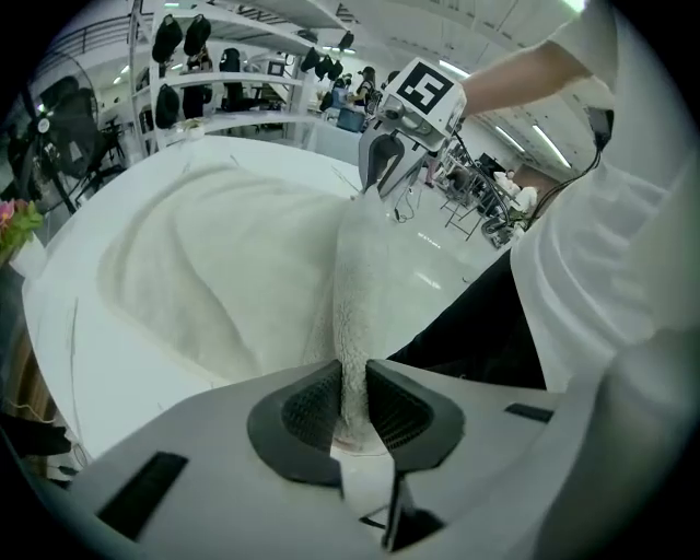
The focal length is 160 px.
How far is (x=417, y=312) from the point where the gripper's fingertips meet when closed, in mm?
1226

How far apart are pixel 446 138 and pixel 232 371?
0.360 meters

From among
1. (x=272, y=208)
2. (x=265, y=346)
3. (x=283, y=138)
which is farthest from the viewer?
(x=283, y=138)

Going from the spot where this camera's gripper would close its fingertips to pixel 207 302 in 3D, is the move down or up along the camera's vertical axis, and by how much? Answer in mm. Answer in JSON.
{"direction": "up", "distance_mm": 32}

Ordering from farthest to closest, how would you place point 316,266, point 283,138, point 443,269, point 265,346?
point 283,138, point 443,269, point 316,266, point 265,346

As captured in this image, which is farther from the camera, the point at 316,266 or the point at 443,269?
the point at 443,269

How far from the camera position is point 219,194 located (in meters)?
0.211

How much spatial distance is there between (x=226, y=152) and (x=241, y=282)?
0.420m

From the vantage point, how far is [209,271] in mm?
143

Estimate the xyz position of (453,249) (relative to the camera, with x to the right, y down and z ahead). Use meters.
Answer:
(1.308, -0.380, 1.917)

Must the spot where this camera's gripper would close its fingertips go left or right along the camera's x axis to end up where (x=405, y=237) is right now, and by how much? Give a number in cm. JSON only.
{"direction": "right", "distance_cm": 56.8}

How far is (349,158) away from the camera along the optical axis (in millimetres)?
1369

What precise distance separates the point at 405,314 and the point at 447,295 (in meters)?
0.586

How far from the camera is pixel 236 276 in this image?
5.93 inches

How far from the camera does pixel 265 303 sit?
14.6 centimetres

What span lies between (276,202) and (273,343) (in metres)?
0.209

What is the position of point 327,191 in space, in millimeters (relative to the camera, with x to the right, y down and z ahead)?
(-45, -165, 288)

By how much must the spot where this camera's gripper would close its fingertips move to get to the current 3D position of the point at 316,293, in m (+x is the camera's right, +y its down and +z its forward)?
(-0.044, -0.039, 0.057)

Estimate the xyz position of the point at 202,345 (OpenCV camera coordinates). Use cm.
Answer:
(-12.6, 5.6, 10.7)

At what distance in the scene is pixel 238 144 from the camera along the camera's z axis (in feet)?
1.112

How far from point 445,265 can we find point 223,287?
193.6cm

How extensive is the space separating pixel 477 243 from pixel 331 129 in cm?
263.1

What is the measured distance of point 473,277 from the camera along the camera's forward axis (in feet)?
5.779

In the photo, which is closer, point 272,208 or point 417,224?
point 272,208

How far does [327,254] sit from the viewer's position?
0.659 feet

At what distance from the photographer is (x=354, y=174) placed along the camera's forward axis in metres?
0.369
